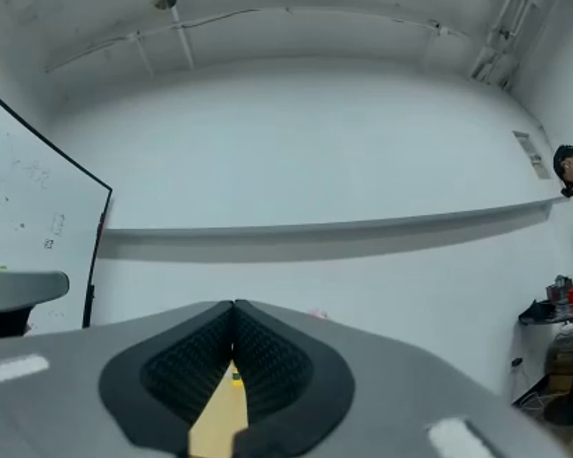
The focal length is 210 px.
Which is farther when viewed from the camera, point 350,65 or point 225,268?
point 350,65

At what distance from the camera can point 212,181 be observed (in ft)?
3.415

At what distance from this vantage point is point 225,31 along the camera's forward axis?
1.203 metres

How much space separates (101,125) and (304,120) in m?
1.604

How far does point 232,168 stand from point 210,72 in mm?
1074

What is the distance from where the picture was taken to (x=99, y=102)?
1.221 meters

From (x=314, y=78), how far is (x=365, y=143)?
71.6 centimetres

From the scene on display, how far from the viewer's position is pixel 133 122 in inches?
45.14

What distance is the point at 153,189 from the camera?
993 mm

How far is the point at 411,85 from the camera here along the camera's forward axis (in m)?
1.491

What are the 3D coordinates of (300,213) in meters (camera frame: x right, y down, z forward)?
(0.068, -0.076, 1.025)

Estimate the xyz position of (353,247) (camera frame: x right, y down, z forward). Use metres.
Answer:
(0.361, 0.104, 1.160)

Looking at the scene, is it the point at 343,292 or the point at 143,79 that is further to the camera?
the point at 143,79

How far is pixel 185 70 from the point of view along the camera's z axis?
1.388 meters

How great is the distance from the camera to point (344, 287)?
108.9cm

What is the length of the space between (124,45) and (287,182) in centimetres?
192.6

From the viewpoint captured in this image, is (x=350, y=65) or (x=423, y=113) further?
(x=350, y=65)

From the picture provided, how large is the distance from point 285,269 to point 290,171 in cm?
51.5

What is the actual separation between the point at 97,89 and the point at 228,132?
175.8cm

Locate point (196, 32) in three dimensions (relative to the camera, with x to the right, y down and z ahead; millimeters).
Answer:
(-657, -1607, 1151)

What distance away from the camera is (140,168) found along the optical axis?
102.8cm
